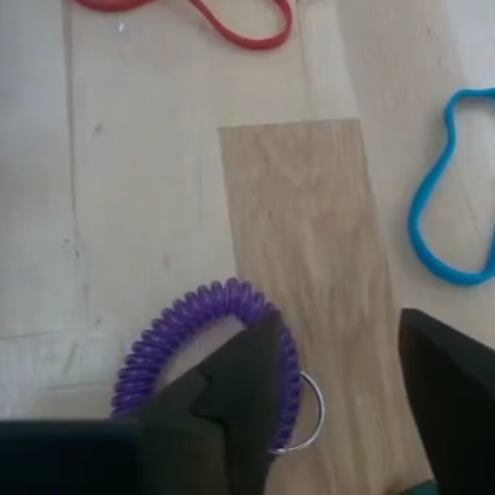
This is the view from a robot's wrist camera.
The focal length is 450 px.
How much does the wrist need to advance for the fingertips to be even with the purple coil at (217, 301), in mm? approx. 15 mm
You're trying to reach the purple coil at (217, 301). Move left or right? left
